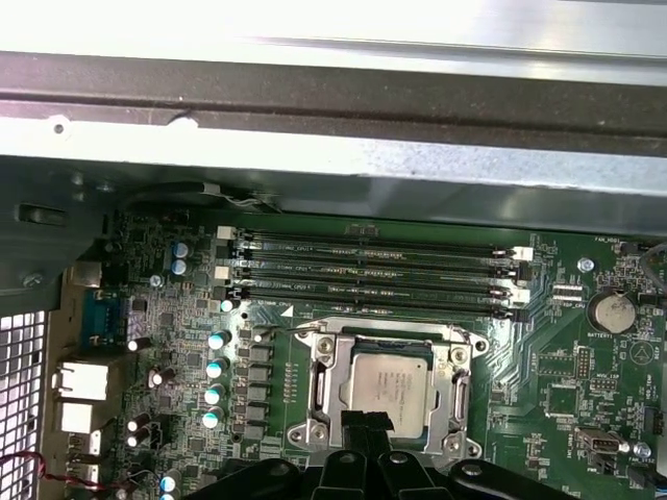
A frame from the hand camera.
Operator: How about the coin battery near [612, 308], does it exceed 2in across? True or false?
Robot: false
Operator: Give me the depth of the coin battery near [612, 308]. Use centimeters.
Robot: Maybe 20.9cm.
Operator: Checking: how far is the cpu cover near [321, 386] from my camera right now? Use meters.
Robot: 0.215m.
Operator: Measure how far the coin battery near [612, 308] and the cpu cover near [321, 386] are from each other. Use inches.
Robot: Approximately 6.1in.
